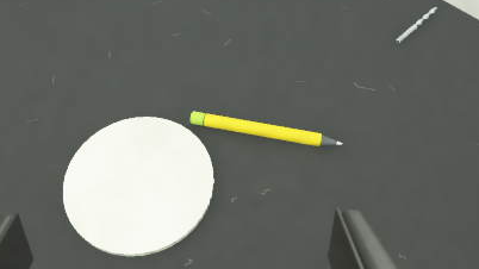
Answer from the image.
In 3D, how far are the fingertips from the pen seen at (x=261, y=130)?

0.150 metres

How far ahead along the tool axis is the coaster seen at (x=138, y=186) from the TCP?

0.103 metres

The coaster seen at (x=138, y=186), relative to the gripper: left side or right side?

left

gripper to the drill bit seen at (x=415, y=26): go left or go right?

right

